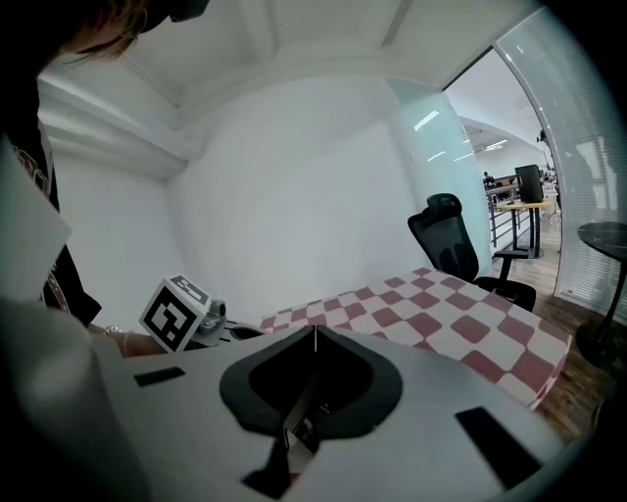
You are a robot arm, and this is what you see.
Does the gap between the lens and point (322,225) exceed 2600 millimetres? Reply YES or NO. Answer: NO.
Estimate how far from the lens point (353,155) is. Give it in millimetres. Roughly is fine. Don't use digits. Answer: One thousand twenty-four millimetres.
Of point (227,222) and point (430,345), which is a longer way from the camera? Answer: Point (227,222).
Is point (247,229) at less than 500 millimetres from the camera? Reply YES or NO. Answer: NO.
